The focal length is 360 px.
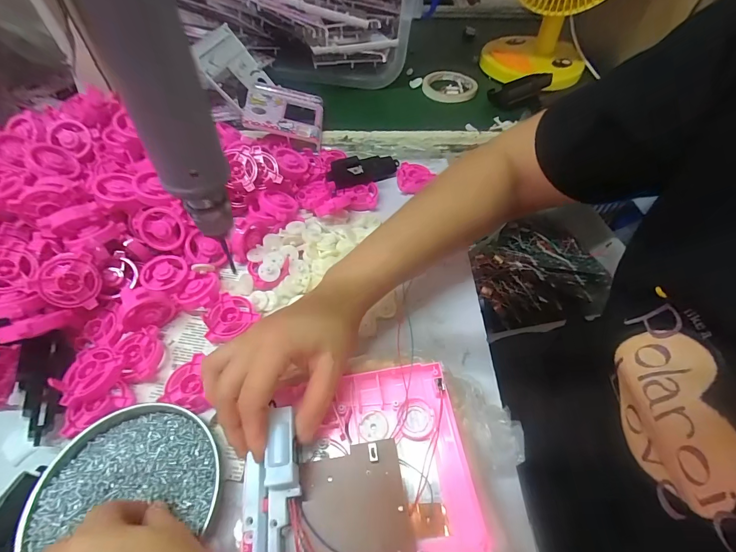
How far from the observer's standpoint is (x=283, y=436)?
0.840 feet

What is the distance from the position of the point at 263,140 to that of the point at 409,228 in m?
0.327

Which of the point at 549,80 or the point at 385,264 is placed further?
the point at 549,80

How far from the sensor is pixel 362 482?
10.30 inches

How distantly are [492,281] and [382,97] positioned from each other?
1.369 ft

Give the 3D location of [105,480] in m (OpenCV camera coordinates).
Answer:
(-0.200, 0.156, 0.276)

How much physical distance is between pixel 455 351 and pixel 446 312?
0.043 metres

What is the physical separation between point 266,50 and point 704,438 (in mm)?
818

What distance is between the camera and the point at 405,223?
1.040 ft

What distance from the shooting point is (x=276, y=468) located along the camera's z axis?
0.244m

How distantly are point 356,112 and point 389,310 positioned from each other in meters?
0.451

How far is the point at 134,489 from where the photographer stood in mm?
277

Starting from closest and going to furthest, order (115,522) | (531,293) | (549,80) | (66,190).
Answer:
(115,522)
(66,190)
(549,80)
(531,293)

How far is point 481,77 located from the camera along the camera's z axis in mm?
695

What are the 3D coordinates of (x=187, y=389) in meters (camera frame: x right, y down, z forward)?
(-0.162, 0.102, 0.326)

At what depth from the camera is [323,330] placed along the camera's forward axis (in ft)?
0.888

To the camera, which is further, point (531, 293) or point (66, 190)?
point (531, 293)

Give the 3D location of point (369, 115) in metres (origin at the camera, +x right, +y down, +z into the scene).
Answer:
(0.003, -0.300, 0.675)

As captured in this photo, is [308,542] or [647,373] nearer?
[647,373]

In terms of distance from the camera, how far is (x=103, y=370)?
32.1 cm

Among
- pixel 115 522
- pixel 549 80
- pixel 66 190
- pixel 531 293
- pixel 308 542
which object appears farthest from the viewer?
pixel 531 293

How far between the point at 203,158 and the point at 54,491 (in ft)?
0.945

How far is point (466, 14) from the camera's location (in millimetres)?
918
